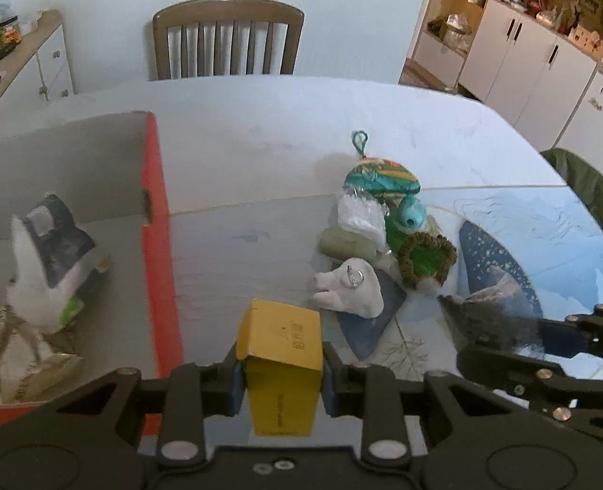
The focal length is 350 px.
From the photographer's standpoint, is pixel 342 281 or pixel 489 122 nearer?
pixel 342 281

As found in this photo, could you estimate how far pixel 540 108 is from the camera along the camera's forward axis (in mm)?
1741

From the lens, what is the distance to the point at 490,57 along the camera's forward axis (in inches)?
78.65

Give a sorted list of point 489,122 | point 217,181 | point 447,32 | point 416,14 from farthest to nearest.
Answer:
1. point 447,32
2. point 416,14
3. point 489,122
4. point 217,181

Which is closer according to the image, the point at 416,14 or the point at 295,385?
the point at 295,385

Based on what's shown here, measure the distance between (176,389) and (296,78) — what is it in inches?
22.06

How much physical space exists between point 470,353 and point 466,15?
303.0 cm

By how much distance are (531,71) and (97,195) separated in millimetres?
2455

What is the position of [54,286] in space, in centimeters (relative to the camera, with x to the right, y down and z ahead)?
(-15.0, 2.3, 17.6)

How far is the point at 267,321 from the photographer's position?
0.13 m

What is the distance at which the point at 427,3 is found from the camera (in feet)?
7.82

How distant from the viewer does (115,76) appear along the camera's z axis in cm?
97.6

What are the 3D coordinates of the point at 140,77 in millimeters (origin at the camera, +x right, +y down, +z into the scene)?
(-537, -580, 1018)

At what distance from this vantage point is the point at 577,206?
0.49 m

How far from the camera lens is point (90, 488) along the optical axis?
41 millimetres

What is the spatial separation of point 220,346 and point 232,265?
2.93 inches

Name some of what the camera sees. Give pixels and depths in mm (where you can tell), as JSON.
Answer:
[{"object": "yellow carton", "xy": [281, 360], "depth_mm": 115}, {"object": "red box", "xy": [160, 246]}]

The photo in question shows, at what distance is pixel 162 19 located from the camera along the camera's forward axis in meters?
0.79
